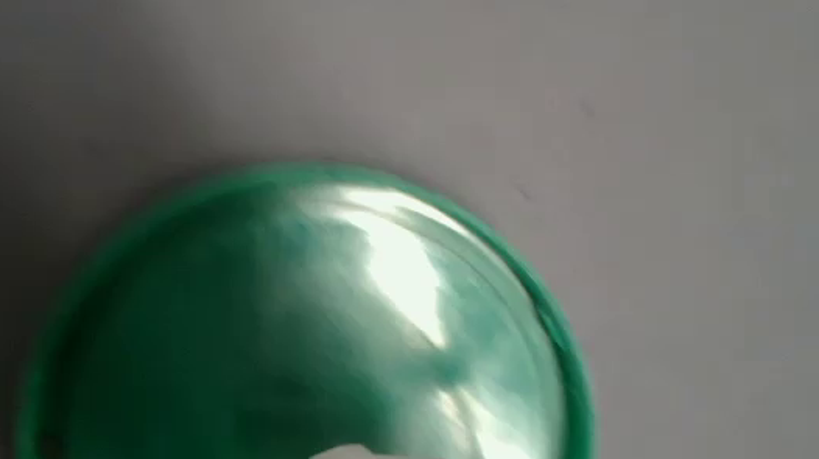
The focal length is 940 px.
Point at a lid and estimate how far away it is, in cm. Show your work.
Pixel: (210, 367)
Edge pixels: (16, 455), (567, 327)
Span in pixels = sqrt((567 - 16)**2 + (455 - 327)**2) = 566 px
Physical span ~ 8.8 cm
Distance from the camera = focal length * physical span / span in pixels = 940 * 8.8 / 566 = 14.6 cm
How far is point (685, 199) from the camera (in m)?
0.15
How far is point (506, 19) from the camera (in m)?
0.14
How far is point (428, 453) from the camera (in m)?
0.15
